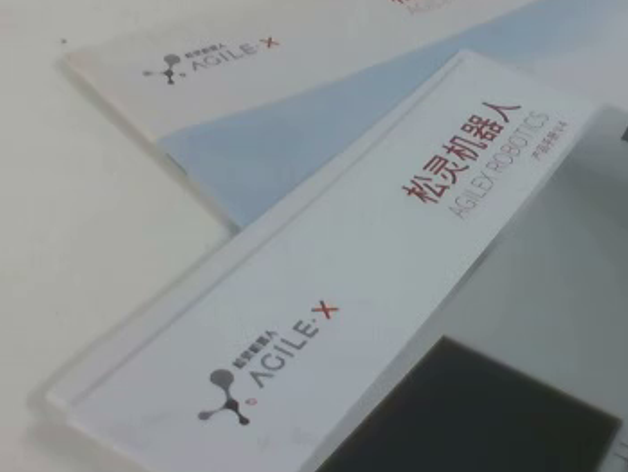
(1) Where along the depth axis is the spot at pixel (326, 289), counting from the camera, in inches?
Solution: 12.5 in
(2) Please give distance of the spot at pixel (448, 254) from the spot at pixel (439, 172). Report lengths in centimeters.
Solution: 4.4 cm
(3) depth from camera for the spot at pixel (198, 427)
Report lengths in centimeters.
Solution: 27.6 cm
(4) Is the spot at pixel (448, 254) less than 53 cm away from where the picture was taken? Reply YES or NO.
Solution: YES
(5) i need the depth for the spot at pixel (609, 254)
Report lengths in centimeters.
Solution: 33.6 cm
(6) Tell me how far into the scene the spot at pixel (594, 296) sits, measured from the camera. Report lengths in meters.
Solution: 0.320 m
